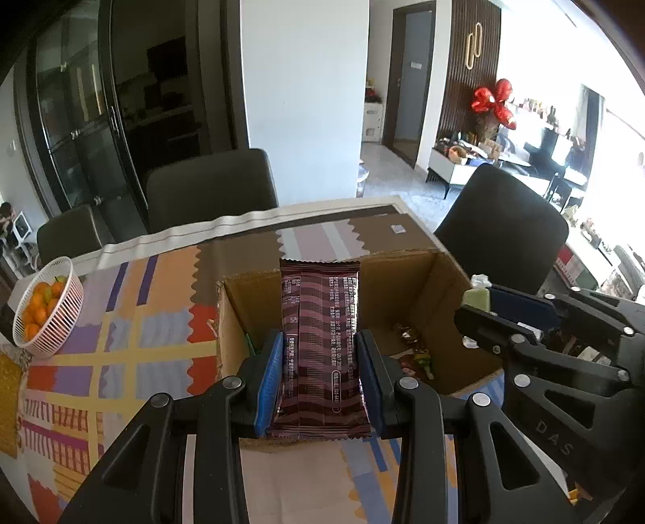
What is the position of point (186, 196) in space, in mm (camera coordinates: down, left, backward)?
(-207, 356, -570)

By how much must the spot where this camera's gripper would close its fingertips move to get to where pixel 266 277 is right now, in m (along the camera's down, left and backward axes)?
(-0.031, 0.047, -0.088)

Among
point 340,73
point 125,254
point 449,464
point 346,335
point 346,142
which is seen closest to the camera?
point 346,335

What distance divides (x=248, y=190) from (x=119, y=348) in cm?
48.4

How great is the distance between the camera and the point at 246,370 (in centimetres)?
8.4

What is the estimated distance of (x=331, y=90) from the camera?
3.113 feet

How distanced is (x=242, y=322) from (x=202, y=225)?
0.358m

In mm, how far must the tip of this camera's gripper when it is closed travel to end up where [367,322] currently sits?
194

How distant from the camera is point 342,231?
1.636 ft

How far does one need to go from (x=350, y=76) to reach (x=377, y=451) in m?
1.344

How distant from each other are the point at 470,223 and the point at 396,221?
1.040 ft

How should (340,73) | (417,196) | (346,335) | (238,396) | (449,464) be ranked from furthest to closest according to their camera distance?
(417,196)
(340,73)
(449,464)
(346,335)
(238,396)

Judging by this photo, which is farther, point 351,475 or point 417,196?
point 417,196

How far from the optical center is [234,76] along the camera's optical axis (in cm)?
79.5

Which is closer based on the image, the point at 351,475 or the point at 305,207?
the point at 351,475

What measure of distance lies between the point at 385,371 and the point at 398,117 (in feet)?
11.887

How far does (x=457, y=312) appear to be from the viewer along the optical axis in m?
0.123

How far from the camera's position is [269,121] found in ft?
3.307

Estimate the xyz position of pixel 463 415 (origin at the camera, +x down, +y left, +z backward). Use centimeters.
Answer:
(4.6, -4.6, -6.0)

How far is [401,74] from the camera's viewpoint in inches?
90.52

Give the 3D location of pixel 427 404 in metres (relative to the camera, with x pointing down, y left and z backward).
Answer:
(0.040, -0.033, -0.063)

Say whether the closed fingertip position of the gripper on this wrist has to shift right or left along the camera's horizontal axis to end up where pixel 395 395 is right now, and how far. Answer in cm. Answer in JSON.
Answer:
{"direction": "right", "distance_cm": 2.5}

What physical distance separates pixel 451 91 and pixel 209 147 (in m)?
2.111

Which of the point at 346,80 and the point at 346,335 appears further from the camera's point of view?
the point at 346,80

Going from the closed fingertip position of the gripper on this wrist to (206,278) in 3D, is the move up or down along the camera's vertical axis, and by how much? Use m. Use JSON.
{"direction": "up", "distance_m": 0.028}

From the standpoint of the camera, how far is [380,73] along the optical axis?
2474 mm

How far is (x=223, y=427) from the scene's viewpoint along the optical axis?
5.5 centimetres
